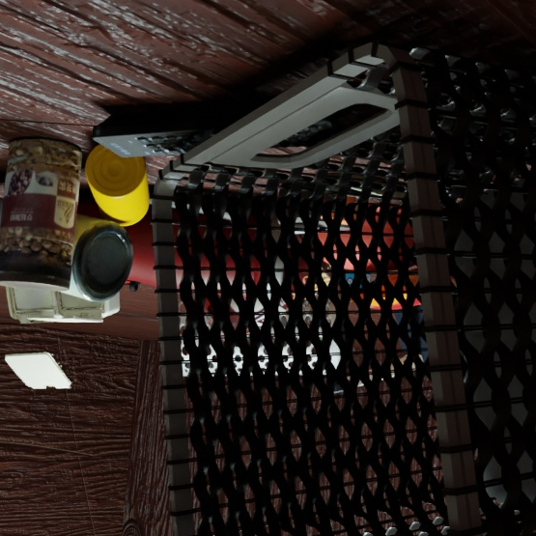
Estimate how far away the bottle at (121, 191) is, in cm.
68.9
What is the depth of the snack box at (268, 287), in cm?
87.7
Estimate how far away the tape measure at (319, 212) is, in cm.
72.5
